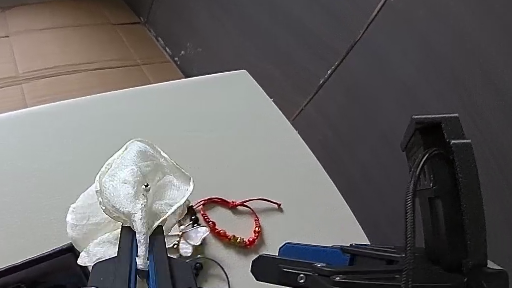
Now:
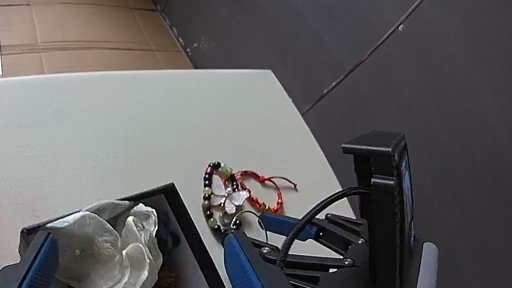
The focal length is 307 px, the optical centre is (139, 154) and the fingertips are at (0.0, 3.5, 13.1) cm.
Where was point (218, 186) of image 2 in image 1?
[172, 223]
